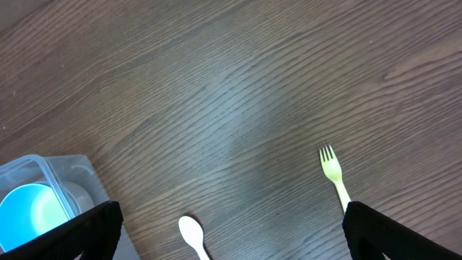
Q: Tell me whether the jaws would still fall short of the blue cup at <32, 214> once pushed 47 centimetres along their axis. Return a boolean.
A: False
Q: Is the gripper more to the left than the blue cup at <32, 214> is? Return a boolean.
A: False
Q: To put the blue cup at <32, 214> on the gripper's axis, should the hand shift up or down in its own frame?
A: Down
